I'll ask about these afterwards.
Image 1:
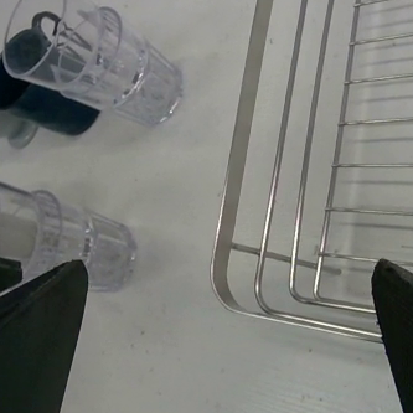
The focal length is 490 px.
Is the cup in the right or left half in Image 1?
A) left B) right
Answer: A)
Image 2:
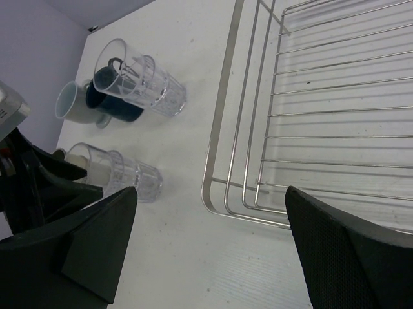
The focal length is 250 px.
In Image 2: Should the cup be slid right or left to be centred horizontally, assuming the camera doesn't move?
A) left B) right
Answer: B)
